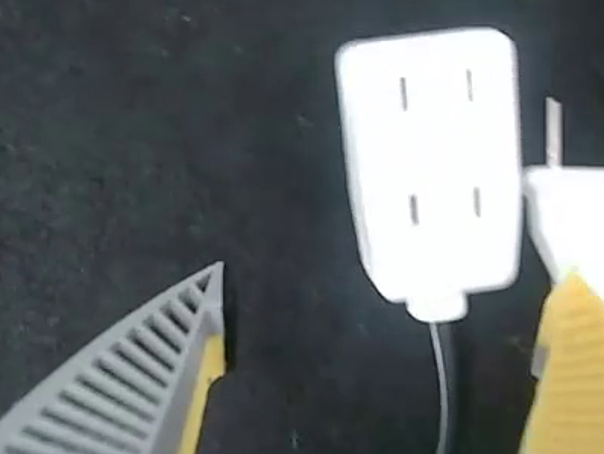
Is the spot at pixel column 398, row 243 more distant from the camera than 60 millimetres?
Yes
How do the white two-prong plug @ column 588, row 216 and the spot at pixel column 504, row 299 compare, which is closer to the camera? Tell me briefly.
The white two-prong plug @ column 588, row 216.
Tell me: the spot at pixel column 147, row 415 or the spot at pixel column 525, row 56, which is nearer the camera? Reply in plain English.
The spot at pixel column 147, row 415, by the look of it.
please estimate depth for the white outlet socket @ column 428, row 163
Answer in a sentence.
I'd estimate 128 millimetres.
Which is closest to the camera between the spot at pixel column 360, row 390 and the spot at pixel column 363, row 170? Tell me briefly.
Going with the spot at pixel column 363, row 170.
